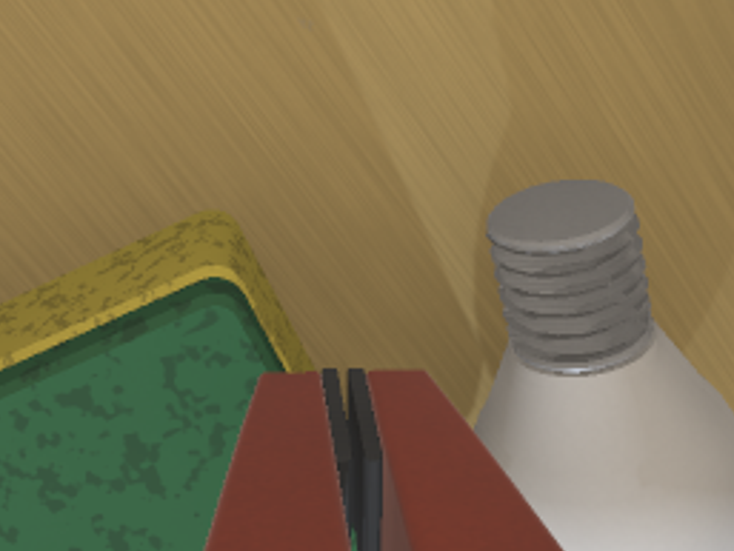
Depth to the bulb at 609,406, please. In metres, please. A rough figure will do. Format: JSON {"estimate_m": 0.14}
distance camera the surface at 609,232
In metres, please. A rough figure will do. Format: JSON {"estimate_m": 0.13}
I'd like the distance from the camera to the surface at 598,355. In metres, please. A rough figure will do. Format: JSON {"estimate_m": 0.14}
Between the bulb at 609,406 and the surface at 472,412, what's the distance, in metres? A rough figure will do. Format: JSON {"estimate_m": 0.03}
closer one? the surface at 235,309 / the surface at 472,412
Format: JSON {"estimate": "surface at 235,309"}
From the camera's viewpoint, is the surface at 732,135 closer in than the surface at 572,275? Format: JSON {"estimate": false}
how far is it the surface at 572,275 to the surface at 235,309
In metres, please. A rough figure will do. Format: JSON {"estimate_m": 0.04}
